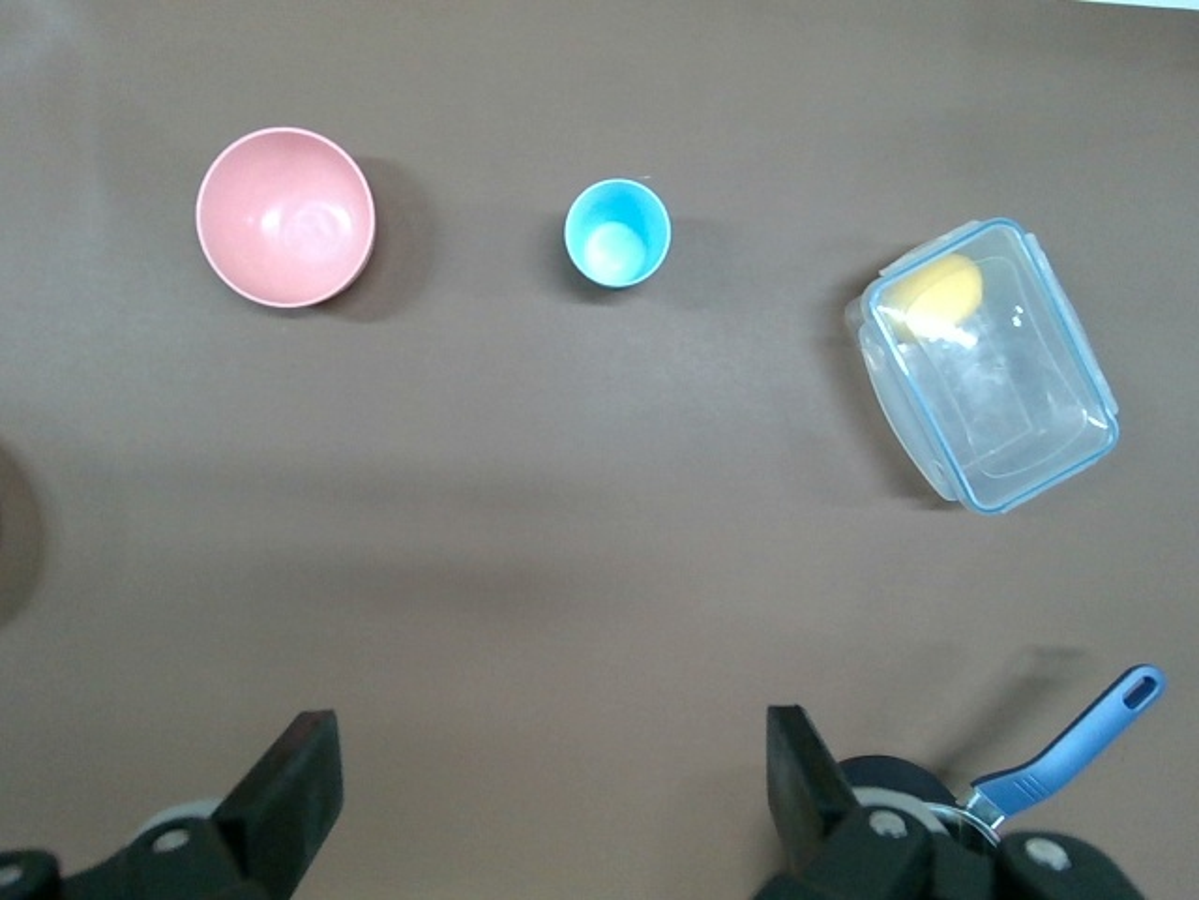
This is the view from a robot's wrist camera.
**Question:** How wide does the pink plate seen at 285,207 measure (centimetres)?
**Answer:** Probably around 13.4 centimetres.

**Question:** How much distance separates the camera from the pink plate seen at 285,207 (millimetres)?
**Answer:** 590 millimetres.

